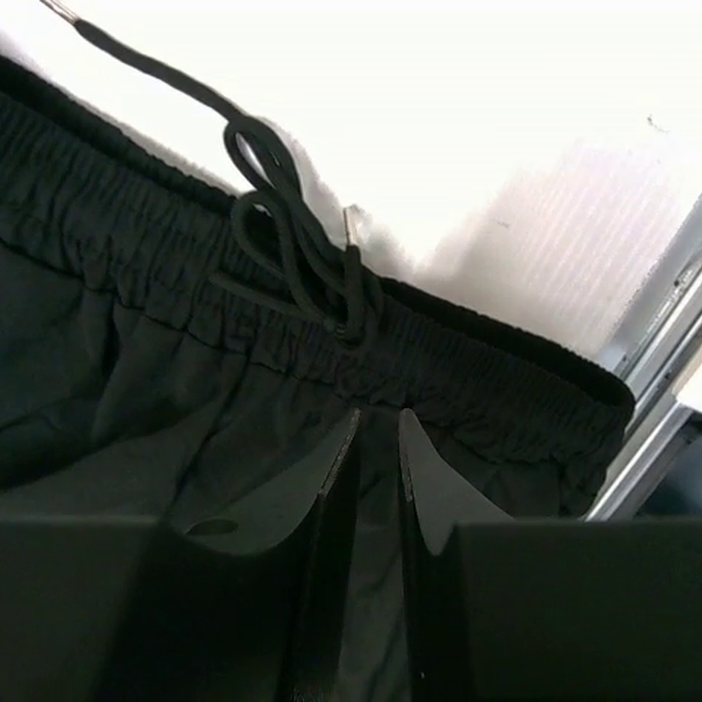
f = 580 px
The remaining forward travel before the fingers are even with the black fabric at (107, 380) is 1.5 in.
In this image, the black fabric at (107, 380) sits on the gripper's left.
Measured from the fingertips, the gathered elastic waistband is 5.3 in away.
